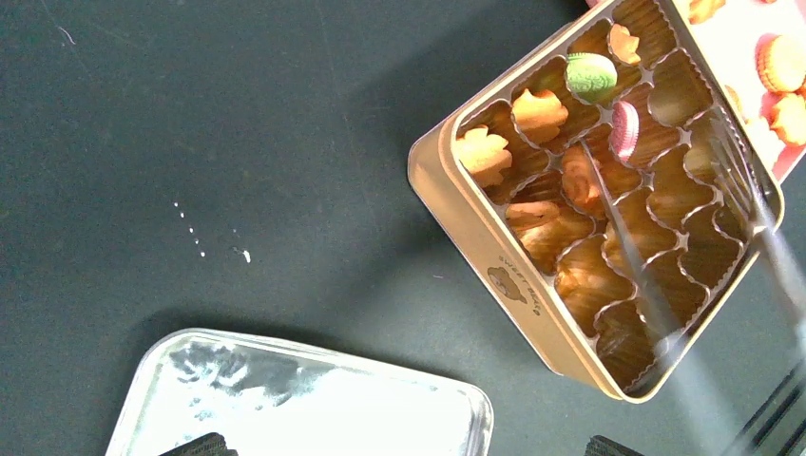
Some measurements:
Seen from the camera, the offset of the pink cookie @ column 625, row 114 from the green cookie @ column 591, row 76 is 2.2 centimeters right, 1.9 centimeters down and 0.6 centimeters forward.
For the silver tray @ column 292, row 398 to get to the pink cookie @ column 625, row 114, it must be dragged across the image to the right.
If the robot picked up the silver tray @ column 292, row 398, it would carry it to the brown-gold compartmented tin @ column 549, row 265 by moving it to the right in the frame.
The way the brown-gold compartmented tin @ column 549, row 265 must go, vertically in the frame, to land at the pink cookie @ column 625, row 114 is up.
